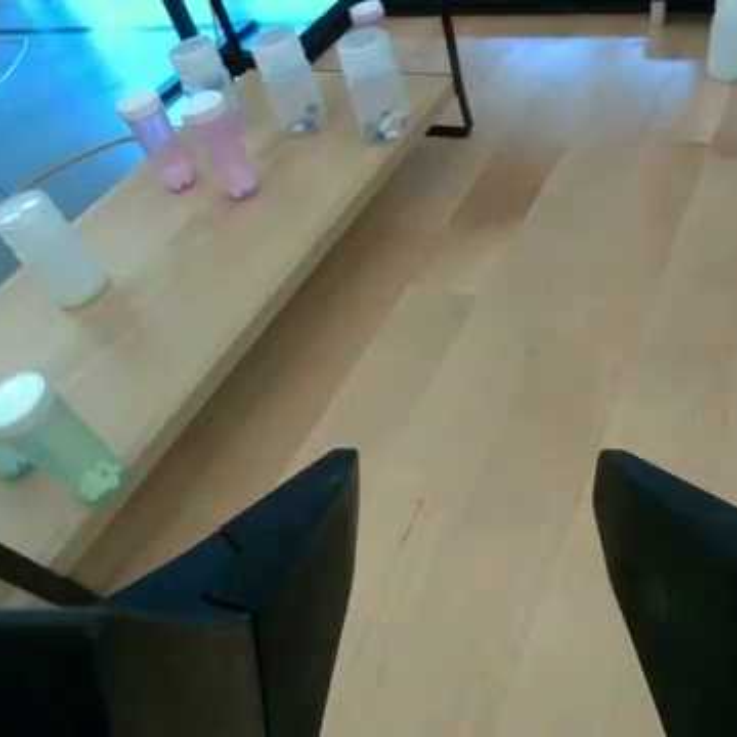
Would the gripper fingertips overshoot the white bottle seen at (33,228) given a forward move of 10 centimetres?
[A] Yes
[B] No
B
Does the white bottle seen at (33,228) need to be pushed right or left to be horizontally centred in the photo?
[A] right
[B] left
A
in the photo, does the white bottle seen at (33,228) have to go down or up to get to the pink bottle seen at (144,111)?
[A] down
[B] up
B
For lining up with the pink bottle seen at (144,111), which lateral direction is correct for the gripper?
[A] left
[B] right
A
